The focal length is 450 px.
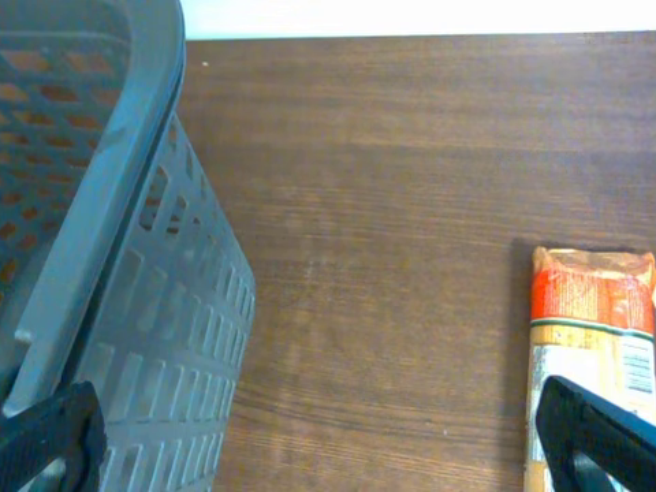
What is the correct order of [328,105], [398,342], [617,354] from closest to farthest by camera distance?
1. [617,354]
2. [398,342]
3. [328,105]

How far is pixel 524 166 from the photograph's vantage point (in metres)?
0.422

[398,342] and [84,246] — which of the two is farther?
[398,342]

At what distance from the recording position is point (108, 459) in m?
0.168

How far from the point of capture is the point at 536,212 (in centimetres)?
40.2

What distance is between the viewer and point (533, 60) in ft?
1.525

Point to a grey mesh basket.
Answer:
(47, 205)

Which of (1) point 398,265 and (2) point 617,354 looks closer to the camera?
(2) point 617,354

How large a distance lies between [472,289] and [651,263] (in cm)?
13.9

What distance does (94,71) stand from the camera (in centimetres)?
23.1

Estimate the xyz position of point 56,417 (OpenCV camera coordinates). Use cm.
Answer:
(-5.0, 3.2, 8.0)

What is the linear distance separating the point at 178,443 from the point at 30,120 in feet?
0.744

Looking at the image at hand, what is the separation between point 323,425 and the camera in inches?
14.18

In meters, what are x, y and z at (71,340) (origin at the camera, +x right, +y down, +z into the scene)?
(-0.068, 0.025, 0.116)

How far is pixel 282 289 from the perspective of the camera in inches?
16.15

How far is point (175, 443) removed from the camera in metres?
0.238

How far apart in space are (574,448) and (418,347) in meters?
0.297

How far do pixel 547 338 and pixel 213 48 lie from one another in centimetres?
48.5
